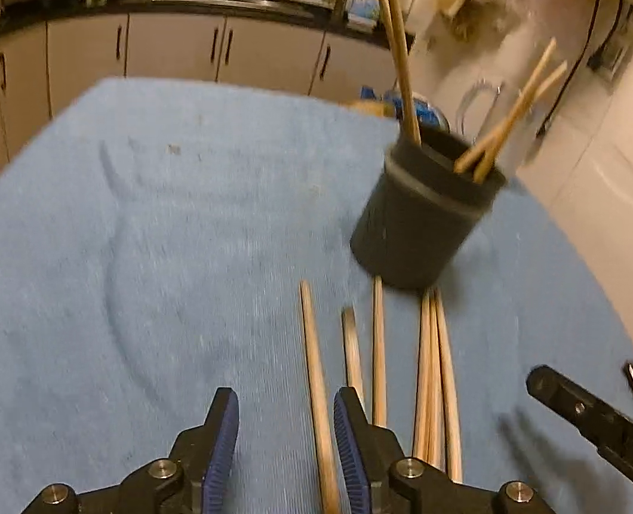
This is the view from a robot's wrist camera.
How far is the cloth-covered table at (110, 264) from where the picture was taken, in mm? about 198 mm
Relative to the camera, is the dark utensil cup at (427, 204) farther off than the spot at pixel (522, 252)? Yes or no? no
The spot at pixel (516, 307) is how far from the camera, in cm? about 28.9 cm
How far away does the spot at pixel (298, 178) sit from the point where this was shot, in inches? about 13.1 in
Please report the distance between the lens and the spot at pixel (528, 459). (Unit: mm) about 177 mm
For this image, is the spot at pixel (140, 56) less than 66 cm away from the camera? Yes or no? no
